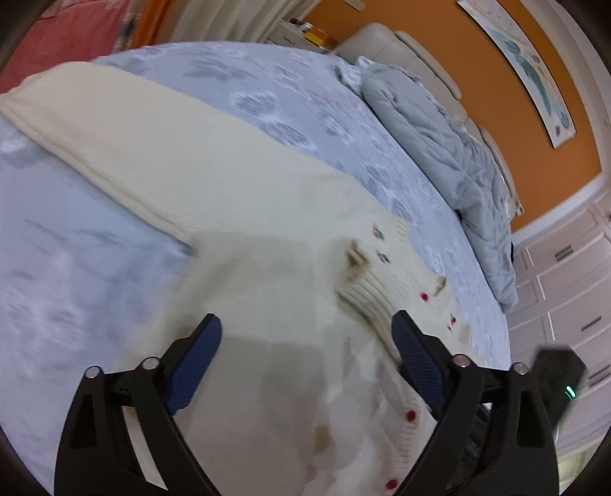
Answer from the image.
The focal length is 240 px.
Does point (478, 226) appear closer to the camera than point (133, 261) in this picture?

No.

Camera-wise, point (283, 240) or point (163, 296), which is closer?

Point (163, 296).

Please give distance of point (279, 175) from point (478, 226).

91.1 centimetres.

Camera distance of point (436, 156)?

73.8 centimetres.

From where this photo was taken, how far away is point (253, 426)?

11.2 centimetres.

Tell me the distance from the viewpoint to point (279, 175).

23.4 centimetres.

